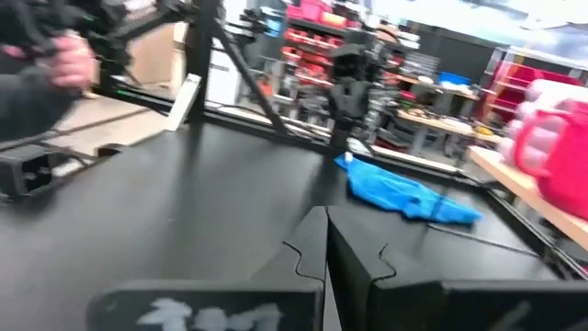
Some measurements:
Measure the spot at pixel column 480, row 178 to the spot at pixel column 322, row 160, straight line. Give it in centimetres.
42.5
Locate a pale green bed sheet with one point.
not in the image
